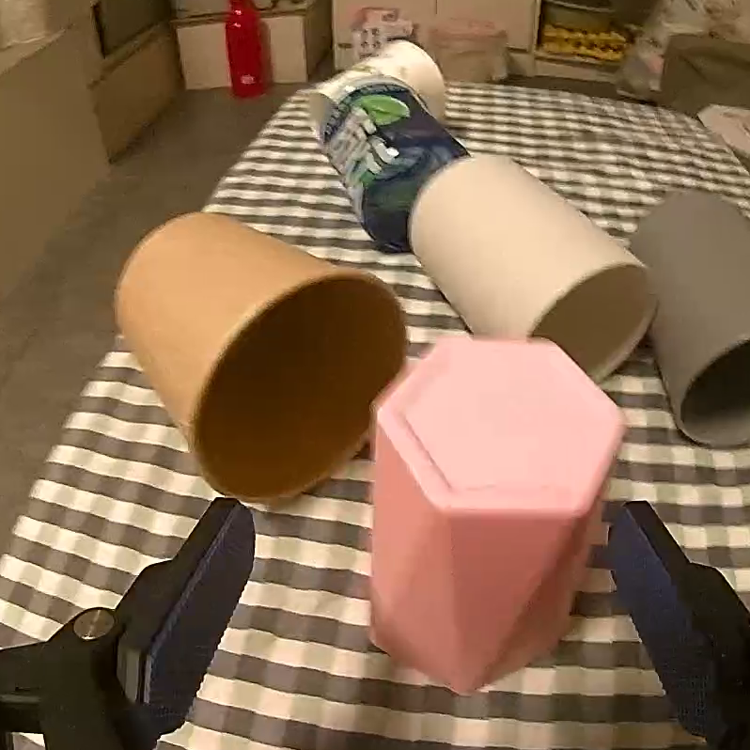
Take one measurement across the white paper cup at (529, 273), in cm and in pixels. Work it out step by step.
Actual span ≈ 11.6 cm
Edge pixels: (421, 192), (631, 351)
Span in the image = √((631 − 421)² + (351 − 192)²) = 263 px
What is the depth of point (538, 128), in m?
0.431
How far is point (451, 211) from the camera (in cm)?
23.9
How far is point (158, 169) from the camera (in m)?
1.394
